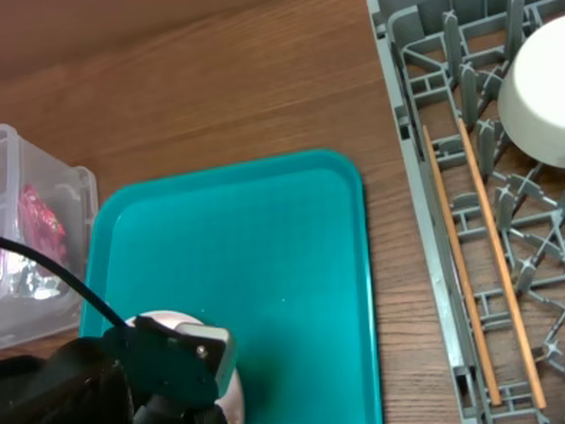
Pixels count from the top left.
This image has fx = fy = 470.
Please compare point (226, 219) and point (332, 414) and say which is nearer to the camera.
point (332, 414)
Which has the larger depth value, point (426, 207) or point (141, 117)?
point (141, 117)
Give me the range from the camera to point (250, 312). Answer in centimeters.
around 44.8 cm
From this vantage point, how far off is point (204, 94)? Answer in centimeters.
around 57.0 cm
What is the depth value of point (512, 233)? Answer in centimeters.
around 36.3 cm
